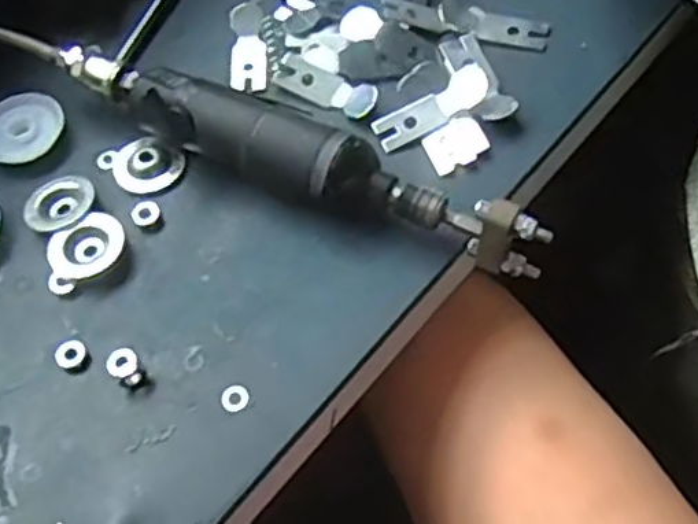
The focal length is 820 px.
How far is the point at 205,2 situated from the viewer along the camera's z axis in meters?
0.518

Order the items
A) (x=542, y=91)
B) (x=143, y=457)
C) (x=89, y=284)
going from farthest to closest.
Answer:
(x=542, y=91) > (x=89, y=284) > (x=143, y=457)

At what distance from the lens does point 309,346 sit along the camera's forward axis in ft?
1.274

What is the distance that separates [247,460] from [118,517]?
60 millimetres

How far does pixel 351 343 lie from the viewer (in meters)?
0.389

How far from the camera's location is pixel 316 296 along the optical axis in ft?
1.311

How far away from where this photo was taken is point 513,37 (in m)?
0.481

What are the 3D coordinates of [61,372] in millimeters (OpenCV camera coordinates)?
(-137, 53, 385)

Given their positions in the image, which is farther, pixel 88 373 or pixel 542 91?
pixel 542 91

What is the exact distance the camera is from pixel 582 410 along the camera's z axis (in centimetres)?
43.1

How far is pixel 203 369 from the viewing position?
0.383 metres

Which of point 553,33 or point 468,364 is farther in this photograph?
point 553,33

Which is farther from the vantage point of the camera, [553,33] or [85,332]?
[553,33]

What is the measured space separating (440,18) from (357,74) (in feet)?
0.216

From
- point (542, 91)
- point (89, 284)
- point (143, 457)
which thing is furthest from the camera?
point (542, 91)

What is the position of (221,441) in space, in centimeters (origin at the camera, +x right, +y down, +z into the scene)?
(-5.7, 8.0, 36.6)

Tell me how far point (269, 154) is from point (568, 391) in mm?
198

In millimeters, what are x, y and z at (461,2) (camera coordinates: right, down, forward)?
(67, -156, 497)

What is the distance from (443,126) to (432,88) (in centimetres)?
2.6

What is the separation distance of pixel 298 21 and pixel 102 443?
264mm

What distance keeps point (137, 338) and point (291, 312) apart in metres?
0.075

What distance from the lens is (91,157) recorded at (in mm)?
453

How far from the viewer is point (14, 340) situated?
0.393 metres
